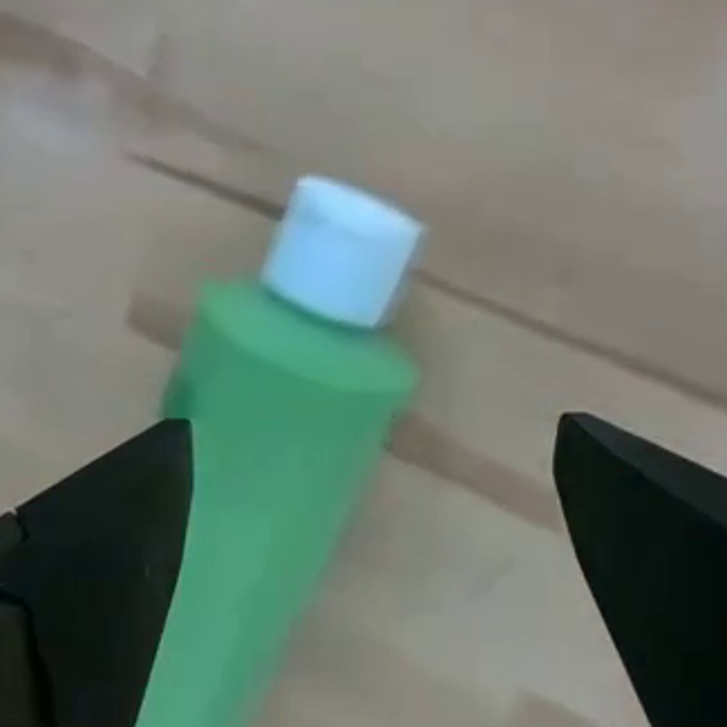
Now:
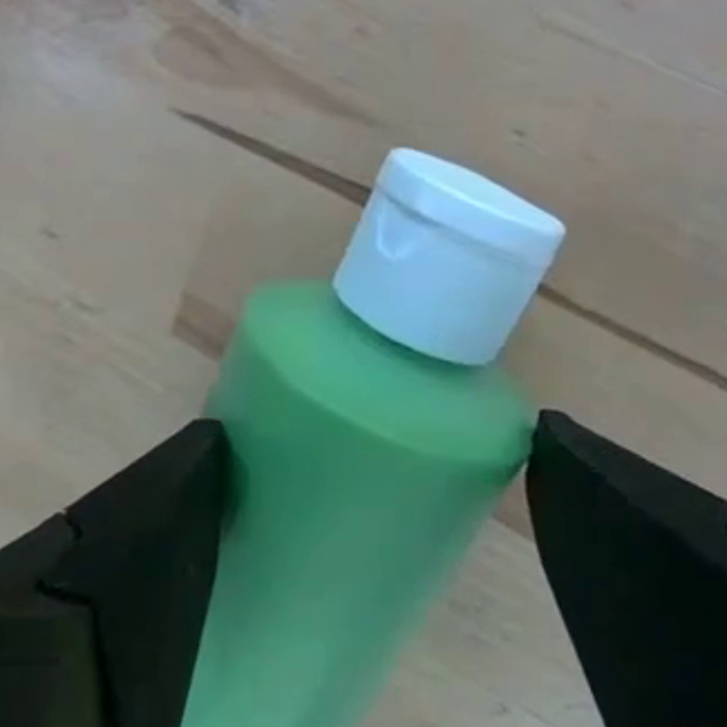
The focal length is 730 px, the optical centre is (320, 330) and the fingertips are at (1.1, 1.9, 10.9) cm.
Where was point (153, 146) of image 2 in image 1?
[104, 183]
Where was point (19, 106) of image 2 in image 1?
out of view
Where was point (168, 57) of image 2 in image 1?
[116, 115]
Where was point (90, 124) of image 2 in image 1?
[55, 169]
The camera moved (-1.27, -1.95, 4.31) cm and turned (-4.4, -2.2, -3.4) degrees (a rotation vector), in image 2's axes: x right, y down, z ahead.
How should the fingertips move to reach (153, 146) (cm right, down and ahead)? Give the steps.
Match in image 1: (104, 183)
Lens distortion: small
Corrected for the turn = (104, 183) rotated by (4.4, 2.2, 3.4) degrees = (141, 114)
Parallax in y = 114 - 146 = -32 px
Pixels from centre = 114 - 330 = -216 px
Depth = (focal length * move down - pixels from centre * move ahead) / parallax = (730 * (-1.95) - (-216) * 4.31) / (-32) = (-1423.5 - (-930.96)) / (-32) = -492.54 / (-32) = 15.4 cm
Right of the camera = (x - centre x) * depth / focal length = (153 - 320) * 15.4 / 730 = -3.5 cm
Down from the camera = (y - centre y) * depth / focal length = (146 - 330) * 15.4 / 730 = -3.9 cm
From the fingertips = (right, down, depth) - fingertips = (-3.5, -3.9, 15.4) - (1.1, 1.9, 10.9) = (-4.6, -5.8, 4.5) cm
Is that point where the fingertips would close? no
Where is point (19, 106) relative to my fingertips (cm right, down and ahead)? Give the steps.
Match in image 1: out of view, so can't triangulate
Depth: about 15.7 cm
Right of the camera = (x - centre x) * depth / focal length = (19 - 320) * 15.7 / 730 = -6.5 cm
Down from the camera = (y - centre y) * depth / focal length = (106 - 330) * 15.7 / 730 = -4.8 cm
From the fingertips = (right, down, depth) - fingertips = (-6.5, -4.8, 15.7) - (1.1, 1.9, 10.9) = (-7.6, -6.7, 4.8) cm
Is that point where the fingertips would close? no
